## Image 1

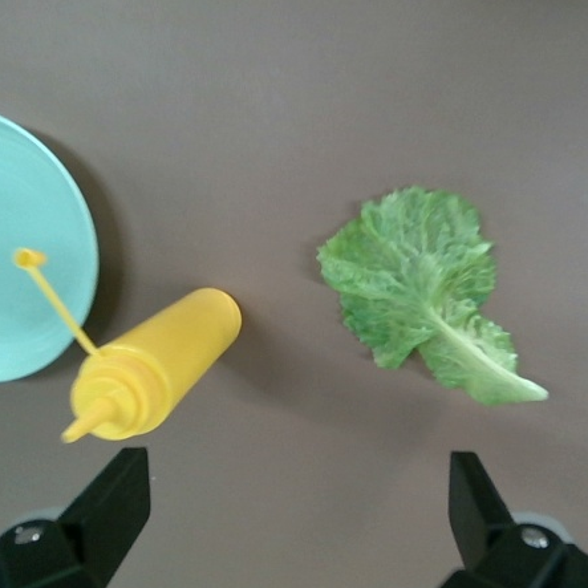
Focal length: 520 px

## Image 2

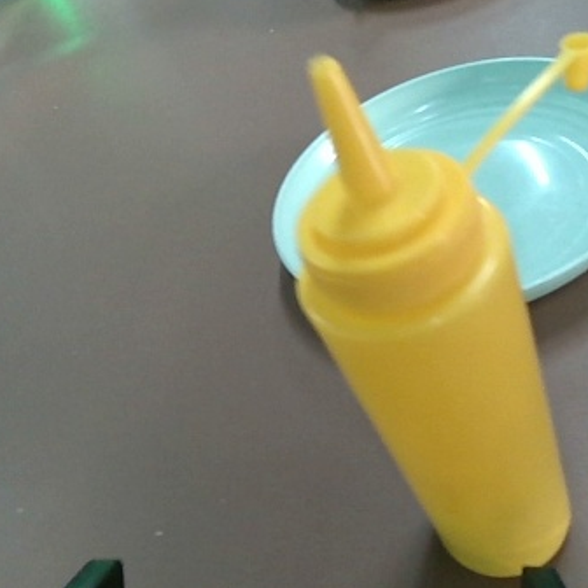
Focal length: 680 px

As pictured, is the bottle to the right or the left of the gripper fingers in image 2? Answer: right
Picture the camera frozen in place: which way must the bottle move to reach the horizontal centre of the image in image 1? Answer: right
